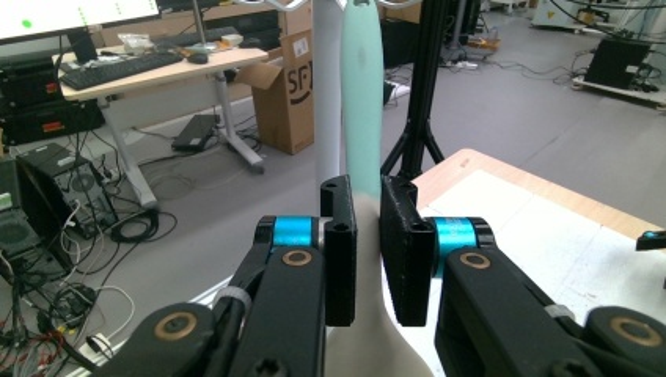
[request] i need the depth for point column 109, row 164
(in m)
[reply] Roughly 2.00 m.
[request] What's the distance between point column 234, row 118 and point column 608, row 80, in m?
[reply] Roughly 2.89 m.
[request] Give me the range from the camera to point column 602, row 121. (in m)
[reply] Roughly 2.35 m.
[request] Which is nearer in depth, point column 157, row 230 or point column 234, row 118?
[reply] Point column 157, row 230.
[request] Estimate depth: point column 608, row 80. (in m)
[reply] Roughly 2.63 m.
